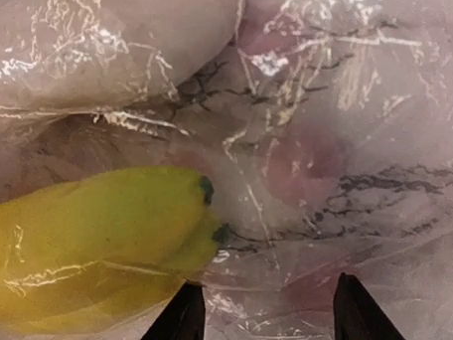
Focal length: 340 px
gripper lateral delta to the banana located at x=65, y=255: left: 48 mm
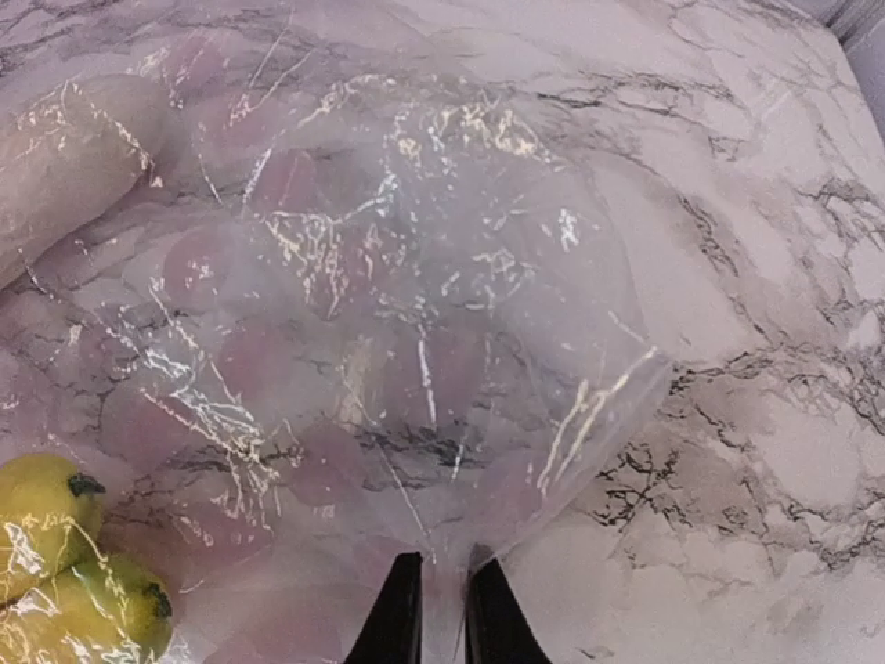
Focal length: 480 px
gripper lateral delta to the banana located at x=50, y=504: left: 96 mm
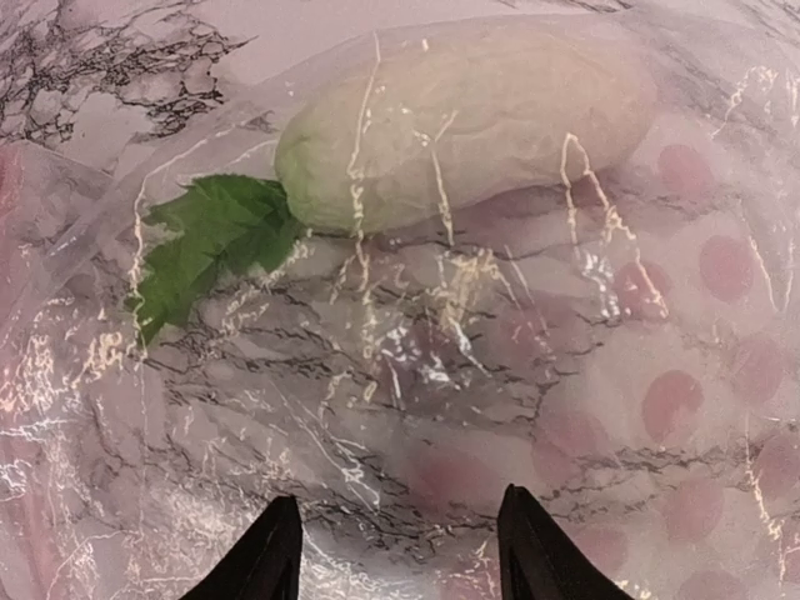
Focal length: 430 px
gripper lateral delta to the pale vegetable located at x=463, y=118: right: 16 mm
